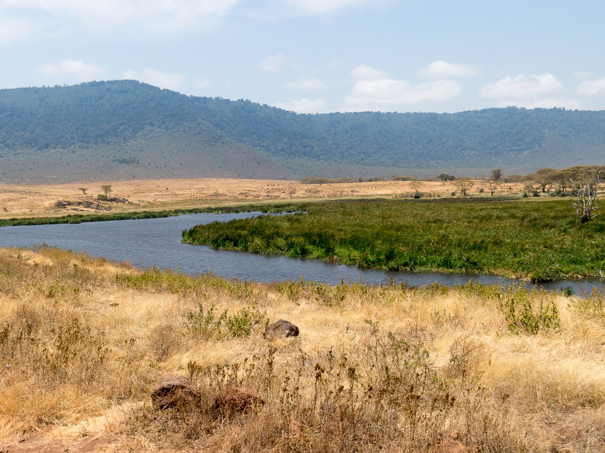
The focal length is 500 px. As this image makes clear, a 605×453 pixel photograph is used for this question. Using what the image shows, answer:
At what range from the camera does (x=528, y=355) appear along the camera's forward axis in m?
8.64

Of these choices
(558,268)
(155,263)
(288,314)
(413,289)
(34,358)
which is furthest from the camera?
(155,263)

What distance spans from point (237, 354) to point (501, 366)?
4.48 meters

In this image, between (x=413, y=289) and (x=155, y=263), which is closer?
(x=413, y=289)

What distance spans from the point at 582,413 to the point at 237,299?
9.81m

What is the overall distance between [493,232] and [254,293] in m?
21.2

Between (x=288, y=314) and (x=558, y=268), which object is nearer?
(x=288, y=314)

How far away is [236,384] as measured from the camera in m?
6.82

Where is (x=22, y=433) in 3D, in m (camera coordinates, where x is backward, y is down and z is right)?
(-6.14, 2.42, -3.26)

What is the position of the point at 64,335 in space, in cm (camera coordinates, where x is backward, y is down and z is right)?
(-957, 201, -435)

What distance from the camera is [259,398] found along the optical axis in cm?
616

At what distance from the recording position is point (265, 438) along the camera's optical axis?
5.51 meters

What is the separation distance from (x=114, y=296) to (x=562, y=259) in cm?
1988

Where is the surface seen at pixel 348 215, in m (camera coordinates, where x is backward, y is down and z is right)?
(-48.63, -1.07, 4.57)

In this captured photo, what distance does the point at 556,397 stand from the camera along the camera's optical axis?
6664 mm

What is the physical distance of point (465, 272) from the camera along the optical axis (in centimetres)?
2419

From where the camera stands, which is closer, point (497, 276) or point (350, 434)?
point (350, 434)

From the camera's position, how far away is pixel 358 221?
41.6 m

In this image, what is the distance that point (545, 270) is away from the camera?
22.0 meters

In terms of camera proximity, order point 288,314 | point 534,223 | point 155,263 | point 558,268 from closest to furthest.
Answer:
point 288,314 < point 558,268 < point 155,263 < point 534,223

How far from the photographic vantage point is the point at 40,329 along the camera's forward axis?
33.7 ft

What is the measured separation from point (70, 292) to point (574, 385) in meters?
13.4

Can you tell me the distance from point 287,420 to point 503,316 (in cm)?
794
